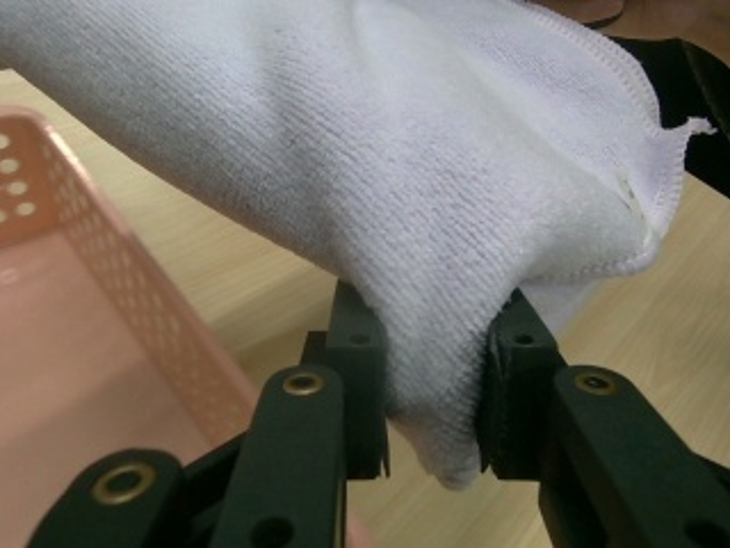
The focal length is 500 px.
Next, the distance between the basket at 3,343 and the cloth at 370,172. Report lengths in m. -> 0.273 m
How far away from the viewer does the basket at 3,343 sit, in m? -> 0.268 m
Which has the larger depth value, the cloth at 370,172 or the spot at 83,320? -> the spot at 83,320
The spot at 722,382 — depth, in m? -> 0.371 m
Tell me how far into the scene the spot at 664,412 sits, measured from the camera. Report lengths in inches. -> 13.4 in
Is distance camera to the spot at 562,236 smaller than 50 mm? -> no
